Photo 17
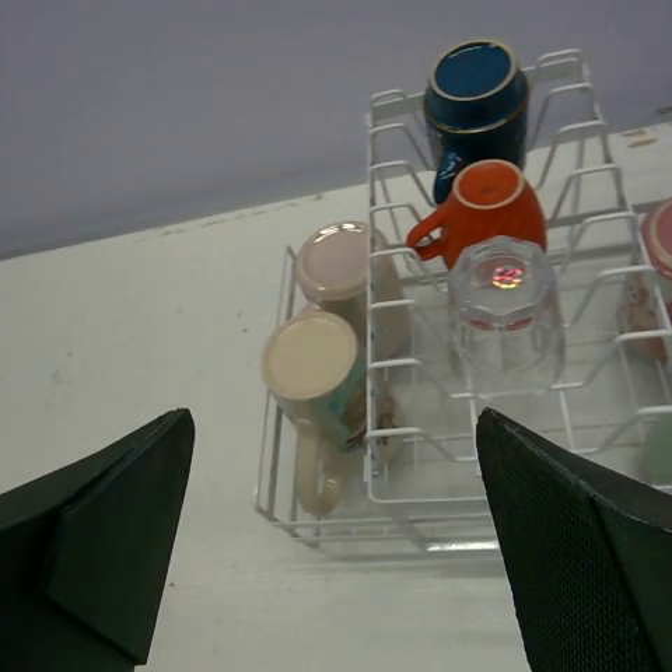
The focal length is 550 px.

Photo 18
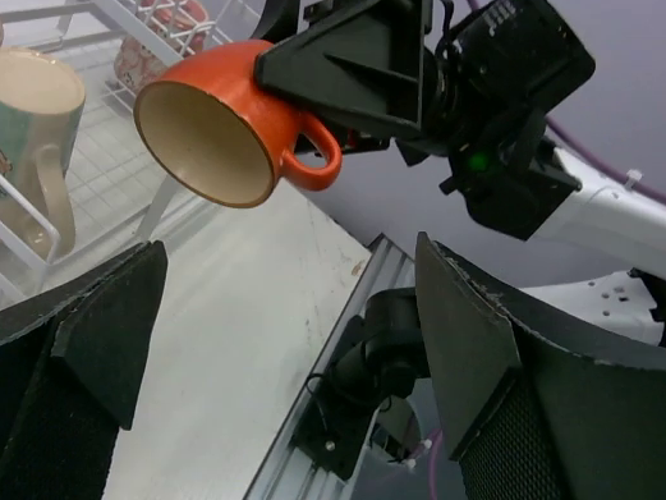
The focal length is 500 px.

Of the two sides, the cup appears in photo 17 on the right.
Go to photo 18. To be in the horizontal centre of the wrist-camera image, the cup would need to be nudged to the right.
